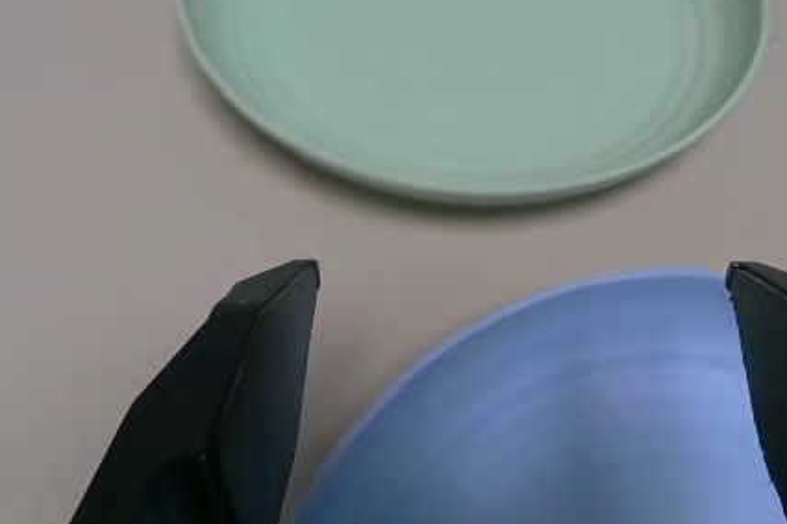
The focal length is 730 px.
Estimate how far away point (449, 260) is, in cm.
21.6
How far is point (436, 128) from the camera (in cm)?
23.0
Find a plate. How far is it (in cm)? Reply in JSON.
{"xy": [465, 0], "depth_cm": 26.6}
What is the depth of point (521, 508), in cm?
17.6
